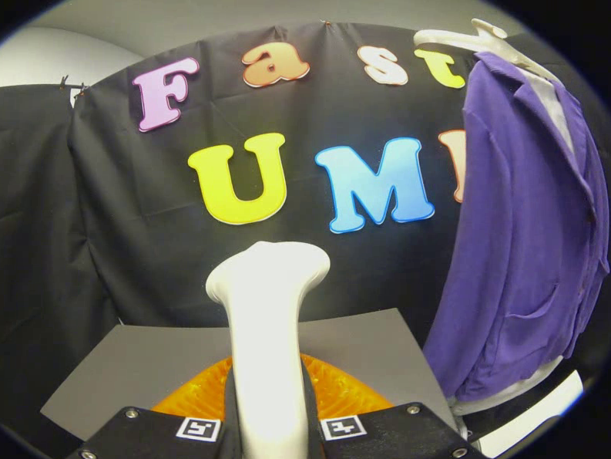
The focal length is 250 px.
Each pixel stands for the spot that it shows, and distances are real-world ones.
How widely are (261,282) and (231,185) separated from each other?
2.295 feet

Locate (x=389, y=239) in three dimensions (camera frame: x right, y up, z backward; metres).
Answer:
(0.282, -0.034, -0.813)

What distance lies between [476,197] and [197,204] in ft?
2.48

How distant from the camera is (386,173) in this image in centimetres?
77.1

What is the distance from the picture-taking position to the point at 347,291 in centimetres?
84.5

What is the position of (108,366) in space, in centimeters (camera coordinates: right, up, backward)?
(-29.2, -23.6, -23.7)

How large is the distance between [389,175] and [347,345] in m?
0.64

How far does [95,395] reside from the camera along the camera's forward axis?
0.17 meters

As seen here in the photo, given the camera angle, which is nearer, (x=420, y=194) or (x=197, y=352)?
(x=197, y=352)

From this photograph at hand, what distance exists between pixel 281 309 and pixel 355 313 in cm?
81.7

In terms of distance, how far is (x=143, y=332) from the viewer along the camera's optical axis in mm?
338

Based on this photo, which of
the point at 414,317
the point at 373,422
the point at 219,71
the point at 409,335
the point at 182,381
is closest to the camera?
the point at 373,422

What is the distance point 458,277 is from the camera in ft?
0.88

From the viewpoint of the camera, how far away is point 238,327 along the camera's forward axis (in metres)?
0.12

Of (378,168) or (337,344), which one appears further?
(378,168)

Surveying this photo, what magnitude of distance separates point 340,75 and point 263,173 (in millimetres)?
487

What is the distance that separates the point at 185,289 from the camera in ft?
2.54

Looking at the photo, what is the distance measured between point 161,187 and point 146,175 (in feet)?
0.24

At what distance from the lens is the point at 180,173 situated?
28.88 inches

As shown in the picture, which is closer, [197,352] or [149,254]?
[197,352]

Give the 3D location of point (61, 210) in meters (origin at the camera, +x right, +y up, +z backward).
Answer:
(-0.794, 0.100, -0.539)

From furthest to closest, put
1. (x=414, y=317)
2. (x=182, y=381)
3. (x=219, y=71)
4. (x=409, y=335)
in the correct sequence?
(x=414, y=317), (x=219, y=71), (x=409, y=335), (x=182, y=381)

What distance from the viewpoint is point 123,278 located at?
0.69 metres
